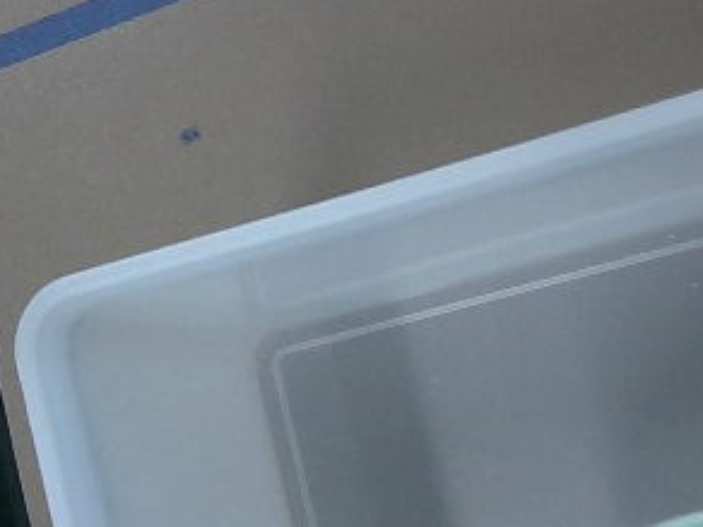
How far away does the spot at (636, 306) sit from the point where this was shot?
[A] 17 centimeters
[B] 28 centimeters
[B]
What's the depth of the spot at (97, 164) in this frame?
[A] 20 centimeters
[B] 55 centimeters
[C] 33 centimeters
[C]
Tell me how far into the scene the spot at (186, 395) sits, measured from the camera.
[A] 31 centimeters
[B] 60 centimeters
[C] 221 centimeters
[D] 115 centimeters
[A]
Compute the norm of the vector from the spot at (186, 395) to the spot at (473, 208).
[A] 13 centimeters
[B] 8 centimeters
[A]
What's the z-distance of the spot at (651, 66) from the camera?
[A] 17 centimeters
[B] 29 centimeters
[B]
